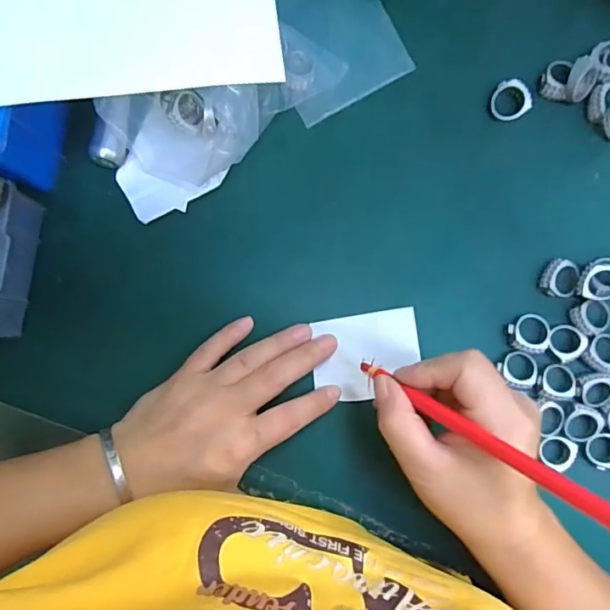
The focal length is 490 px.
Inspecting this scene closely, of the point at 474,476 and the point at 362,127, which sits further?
the point at 362,127

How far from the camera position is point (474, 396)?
0.237 m

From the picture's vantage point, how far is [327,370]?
0.325 m

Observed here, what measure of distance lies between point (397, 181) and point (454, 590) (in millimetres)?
243

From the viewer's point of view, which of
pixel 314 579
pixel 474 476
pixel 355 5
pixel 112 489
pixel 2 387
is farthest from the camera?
pixel 355 5

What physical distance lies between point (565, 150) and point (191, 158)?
0.801 ft

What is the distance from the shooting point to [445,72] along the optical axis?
33.7 cm

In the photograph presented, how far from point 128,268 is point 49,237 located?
0.184 ft

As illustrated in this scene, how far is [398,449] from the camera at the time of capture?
25.4 cm

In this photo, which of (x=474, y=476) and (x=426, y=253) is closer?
(x=474, y=476)

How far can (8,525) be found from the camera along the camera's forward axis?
241 millimetres

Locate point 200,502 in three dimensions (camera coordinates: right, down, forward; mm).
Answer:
(-49, 94, 221)

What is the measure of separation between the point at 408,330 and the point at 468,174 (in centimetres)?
10.8

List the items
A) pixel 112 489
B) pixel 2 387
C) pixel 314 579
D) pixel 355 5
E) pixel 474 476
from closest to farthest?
pixel 314 579 → pixel 474 476 → pixel 112 489 → pixel 2 387 → pixel 355 5

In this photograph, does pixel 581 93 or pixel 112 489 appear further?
pixel 581 93

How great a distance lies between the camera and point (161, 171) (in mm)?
317

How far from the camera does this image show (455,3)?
0.342 meters

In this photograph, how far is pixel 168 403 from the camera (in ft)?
0.961

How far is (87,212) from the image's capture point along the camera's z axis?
323 mm

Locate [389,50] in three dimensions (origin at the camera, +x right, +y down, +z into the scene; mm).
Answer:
(54, -165, 341)

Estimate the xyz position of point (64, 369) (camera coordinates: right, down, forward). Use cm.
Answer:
(-16.8, 4.5, 32.6)

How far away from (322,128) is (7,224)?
0.203m

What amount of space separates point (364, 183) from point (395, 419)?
16.2 centimetres
